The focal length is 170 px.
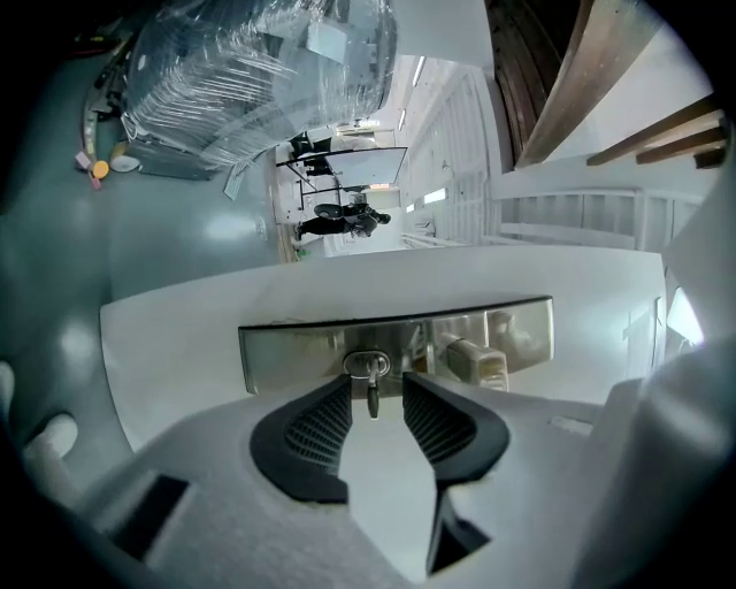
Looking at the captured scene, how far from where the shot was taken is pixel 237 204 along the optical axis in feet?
3.635

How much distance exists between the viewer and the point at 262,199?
1489 mm

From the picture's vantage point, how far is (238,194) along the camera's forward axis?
3.647 ft

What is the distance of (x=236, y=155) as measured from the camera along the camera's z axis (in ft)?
1.719

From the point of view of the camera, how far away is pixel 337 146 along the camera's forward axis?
1.866m

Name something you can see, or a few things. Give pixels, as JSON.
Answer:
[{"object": "small metal key", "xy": [372, 394]}, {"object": "round keyhole", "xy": [381, 365]}, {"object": "white door", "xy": [173, 345]}, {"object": "long brushed-steel lock plate", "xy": [511, 331]}]

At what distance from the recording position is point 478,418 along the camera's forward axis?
0.188 ft
